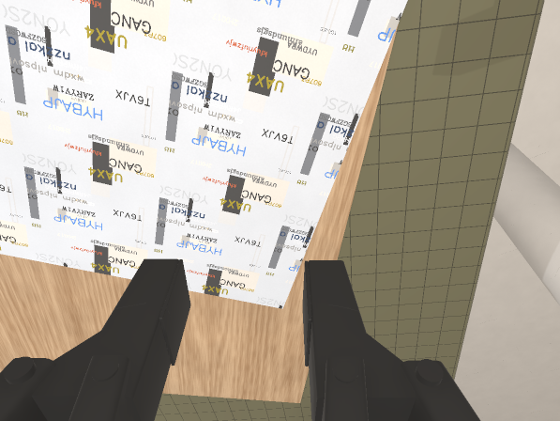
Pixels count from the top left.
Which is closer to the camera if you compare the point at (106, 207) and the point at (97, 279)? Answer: When the point at (106, 207) and the point at (97, 279) are compared by distance to the camera, the closer is the point at (106, 207).
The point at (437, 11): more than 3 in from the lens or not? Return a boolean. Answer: true
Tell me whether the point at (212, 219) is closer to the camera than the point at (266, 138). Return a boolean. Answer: false
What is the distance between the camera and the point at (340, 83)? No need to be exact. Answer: Seen from the camera, the point at (340, 83) lies at a depth of 7 in.
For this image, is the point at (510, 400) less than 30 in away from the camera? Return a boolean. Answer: false
